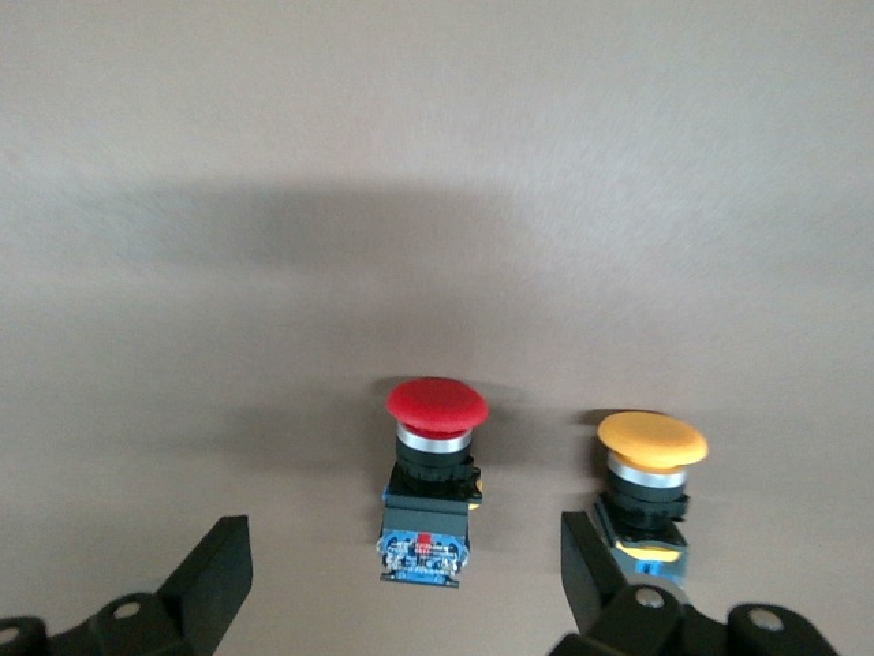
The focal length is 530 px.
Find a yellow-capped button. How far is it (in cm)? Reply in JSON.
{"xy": [653, 440], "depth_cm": 19.4}
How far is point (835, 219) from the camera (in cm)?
19.7
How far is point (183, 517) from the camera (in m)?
0.240
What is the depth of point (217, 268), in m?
0.214
